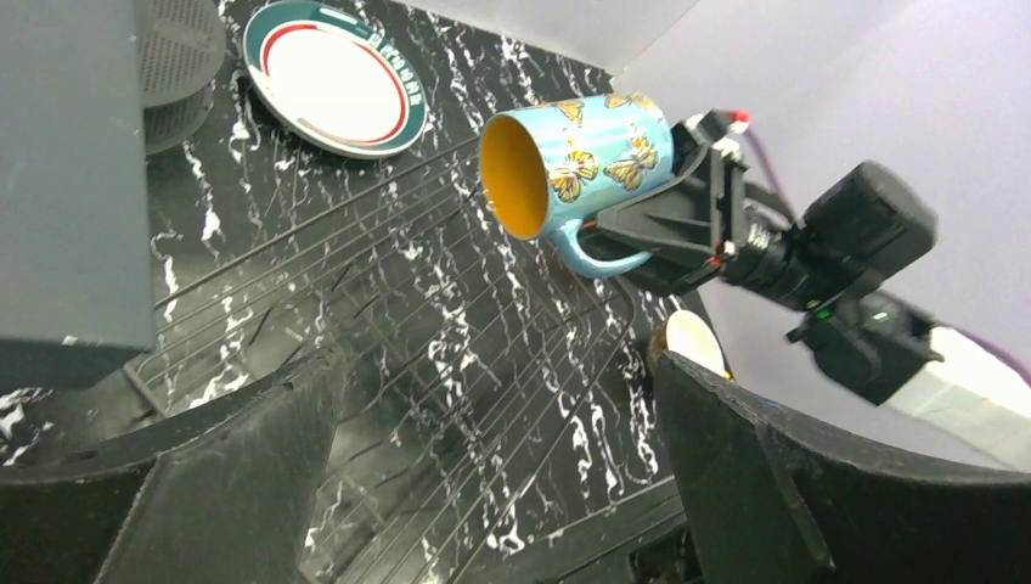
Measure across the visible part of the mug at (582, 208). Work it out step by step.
Actual span: about 11.5 cm
Edge pixels: (569, 100), (591, 276)
Span in the image = sqrt((591 - 569)^2 + (276 - 100)^2) = 177 px
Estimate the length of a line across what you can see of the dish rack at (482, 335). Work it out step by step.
Actual span: about 34.0 cm
Edge pixels: (287, 232), (519, 498)
Span in the image = sqrt((519 - 287)^2 + (498 - 232)^2) = 353 px
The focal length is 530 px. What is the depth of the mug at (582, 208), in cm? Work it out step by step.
Depth = focal length * actual span / span in the image = 530 * 11.5 / 177 = 34.4 cm
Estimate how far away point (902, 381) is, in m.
0.37
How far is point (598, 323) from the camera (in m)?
0.70
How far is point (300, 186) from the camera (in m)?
0.52
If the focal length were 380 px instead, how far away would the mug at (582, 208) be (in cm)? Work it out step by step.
Depth = focal length * actual span / span in the image = 380 * 11.5 / 177 = 24.7 cm
